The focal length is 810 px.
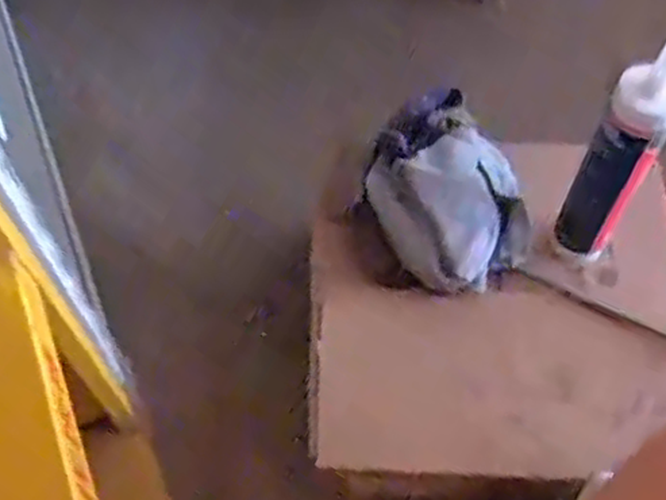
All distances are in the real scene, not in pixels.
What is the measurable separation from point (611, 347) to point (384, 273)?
0.210 meters

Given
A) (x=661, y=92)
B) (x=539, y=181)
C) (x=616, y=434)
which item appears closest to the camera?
(x=661, y=92)

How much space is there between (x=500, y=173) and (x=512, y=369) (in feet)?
0.609

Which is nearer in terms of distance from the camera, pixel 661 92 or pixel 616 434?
pixel 661 92

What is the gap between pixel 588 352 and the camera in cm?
73.0

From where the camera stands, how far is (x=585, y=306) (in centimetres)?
73.7

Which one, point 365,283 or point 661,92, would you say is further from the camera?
point 365,283

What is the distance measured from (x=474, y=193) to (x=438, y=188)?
33 mm

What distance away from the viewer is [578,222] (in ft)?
2.477

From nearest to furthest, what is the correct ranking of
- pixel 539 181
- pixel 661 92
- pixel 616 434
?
pixel 661 92, pixel 616 434, pixel 539 181

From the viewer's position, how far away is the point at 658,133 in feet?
1.950

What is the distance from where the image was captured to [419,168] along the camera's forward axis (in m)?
0.737

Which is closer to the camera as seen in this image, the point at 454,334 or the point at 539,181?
the point at 454,334

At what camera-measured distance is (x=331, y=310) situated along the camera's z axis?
2.471ft

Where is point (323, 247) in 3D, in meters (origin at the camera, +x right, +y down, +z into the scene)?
(-0.009, -0.002, 0.755)

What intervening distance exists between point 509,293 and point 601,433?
14.6 centimetres

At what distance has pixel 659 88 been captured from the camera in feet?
1.934

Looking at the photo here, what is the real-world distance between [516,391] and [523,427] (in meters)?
0.033

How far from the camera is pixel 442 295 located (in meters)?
0.740

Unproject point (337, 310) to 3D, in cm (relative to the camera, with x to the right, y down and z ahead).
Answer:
(0.4, 5.6, 75.4)

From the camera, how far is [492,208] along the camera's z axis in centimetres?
73.4

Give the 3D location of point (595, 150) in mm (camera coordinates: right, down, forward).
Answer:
(231, -88, 727)

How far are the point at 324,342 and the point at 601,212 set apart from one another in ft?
0.914
